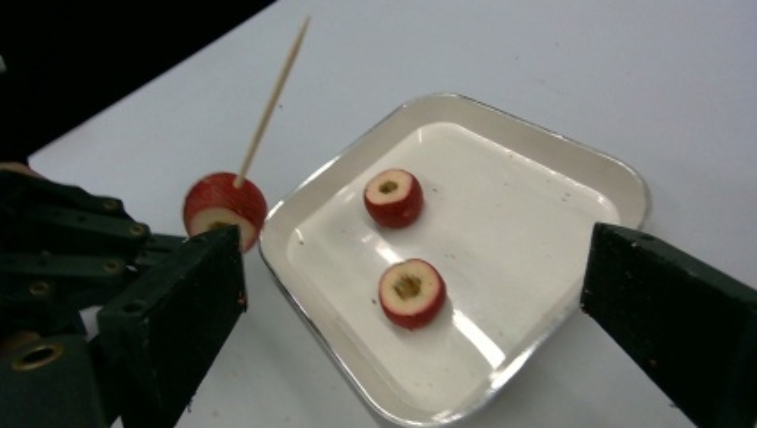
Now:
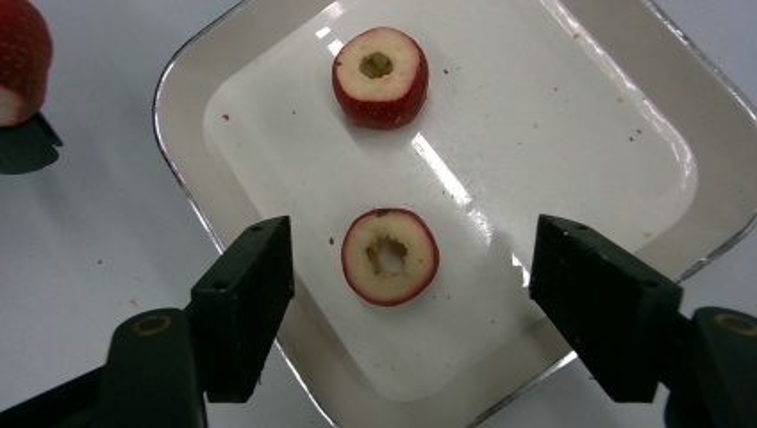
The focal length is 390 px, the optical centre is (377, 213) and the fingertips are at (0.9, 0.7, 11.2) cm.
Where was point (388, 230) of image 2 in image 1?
[407, 270]
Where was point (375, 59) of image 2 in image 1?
[388, 187]
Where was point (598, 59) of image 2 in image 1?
[529, 164]
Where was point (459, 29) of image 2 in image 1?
[438, 168]
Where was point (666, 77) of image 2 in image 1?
[568, 160]
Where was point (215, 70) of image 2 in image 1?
[295, 217]
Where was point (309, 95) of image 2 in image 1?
[352, 221]
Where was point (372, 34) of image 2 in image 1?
[383, 174]
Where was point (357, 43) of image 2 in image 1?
[376, 179]
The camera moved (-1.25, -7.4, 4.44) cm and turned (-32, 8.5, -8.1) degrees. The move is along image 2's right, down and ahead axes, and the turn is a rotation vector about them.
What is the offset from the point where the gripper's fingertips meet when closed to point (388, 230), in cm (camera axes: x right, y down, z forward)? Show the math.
Match in image 1: (407, 270)
Lens distortion: small
With the camera's turn undone = (407, 270) rotated by (32, -8.5, 8.1) degrees = (355, 42)
Disparity in y = 42 - 230 = -188 px
Pixels from centre = 42 - 213 = -171 px
Depth = (focal length * move down - pixels from centre * move ahead) / disparity = (390 * (-7.4) - (-171) * 4.44) / (-188) = (-2886 - (-759.24)) / (-188) = -2126.76 / (-188) = 11.3 cm
Right of the camera = (x - centre x) * depth / focal length = (388 - 377) * 11.3 / 390 = 0.3 cm
Down from the camera = (y - centre y) * depth / focal length = (230 - 213) * 11.3 / 390 = 0.5 cm
Offset = (right, down, depth) - fingertips = (0.3, 0.5, 11.3) - (0.9, 0.7, 11.2) = (-0.6, -0.2, 0.1) cm
If I closed now, would that point be between the fingertips? yes
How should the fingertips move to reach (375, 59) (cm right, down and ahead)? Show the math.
Match in image 1: (388, 187)
Lens distortion: small
With the camera's turn undone = (388, 187) rotated by (32, -8.5, 8.1) degrees = (347, -71)
Disparity in y = -71 - 59 = -130 px
Pixels from centre = -71 - 213 = -284 px
Depth = (focal length * move down - pixels from centre * move ahead) / disparity = (390 * (-7.4) - (-284) * 4.44) / (-130) = (-2886 - (-1260.96)) / (-130) = -1625.04 / (-130) = 12.5 cm
Right of the camera = (x - centre x) * depth / focal length = (375 - 377) * 12.5 / 390 = -0.1 cm
Down from the camera = (y - centre y) * depth / focal length = (59 - 213) * 12.5 / 390 = -4.9 cm
Offset = (right, down, depth) - fingertips = (-0.1, -4.9, 12.5) - (0.9, 0.7, 11.2) = (-1.0, -5.6, 1.3) cm
If I closed now, would that point be between the fingertips? no
